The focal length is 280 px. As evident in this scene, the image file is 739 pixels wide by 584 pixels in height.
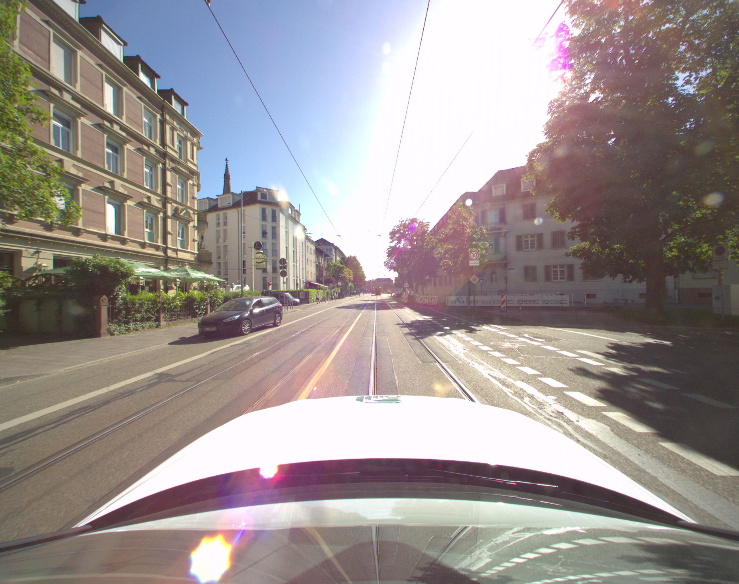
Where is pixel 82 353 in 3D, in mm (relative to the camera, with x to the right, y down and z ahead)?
(-8057, 1723, 7621)

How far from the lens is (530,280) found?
95.0ft

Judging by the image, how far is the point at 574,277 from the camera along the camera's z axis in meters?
27.2

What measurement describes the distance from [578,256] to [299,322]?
15934 millimetres

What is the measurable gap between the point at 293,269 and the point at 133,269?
139 ft

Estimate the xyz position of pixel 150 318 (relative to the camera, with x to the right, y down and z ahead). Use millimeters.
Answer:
(-9857, 1231, 12172)

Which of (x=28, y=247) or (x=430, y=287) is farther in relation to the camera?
(x=430, y=287)

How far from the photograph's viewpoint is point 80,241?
14.7m

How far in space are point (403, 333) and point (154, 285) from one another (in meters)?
19.4

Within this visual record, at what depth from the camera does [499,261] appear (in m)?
29.6

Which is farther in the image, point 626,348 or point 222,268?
point 222,268

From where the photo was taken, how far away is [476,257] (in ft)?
55.0

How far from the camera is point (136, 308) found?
1119cm

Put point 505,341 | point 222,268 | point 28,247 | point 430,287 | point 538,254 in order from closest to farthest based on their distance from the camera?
1. point 505,341
2. point 28,247
3. point 538,254
4. point 222,268
5. point 430,287

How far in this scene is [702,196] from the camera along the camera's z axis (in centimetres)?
1088

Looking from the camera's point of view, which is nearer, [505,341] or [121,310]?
[505,341]

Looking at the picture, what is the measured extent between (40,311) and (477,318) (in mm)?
18321

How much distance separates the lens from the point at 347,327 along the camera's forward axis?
39.7ft

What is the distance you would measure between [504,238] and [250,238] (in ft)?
118

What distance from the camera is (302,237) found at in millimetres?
58837

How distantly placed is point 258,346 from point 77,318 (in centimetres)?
702

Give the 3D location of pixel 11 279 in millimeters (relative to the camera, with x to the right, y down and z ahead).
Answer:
(-9772, -282, 7448)

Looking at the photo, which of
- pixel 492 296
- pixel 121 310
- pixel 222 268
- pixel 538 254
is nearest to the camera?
pixel 121 310
